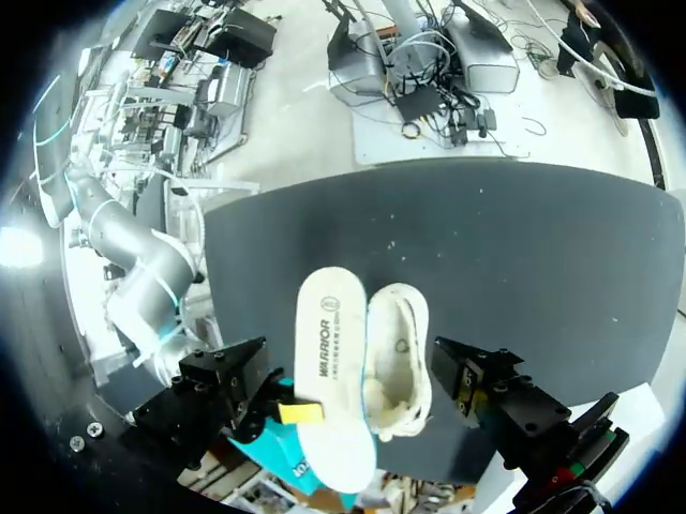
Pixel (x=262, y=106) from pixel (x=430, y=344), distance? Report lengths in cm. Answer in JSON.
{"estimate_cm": 182.8}
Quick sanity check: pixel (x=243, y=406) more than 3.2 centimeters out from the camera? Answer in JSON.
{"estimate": true}
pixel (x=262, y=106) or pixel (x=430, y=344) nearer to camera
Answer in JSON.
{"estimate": "pixel (x=430, y=344)"}
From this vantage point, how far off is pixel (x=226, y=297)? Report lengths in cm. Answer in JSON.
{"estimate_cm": 54.0}
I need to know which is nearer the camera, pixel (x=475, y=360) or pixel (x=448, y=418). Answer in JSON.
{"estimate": "pixel (x=475, y=360)"}
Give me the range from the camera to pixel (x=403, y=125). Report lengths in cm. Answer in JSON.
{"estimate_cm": 83.4}
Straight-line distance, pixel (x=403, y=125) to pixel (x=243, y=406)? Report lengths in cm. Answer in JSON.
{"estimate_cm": 104.5}
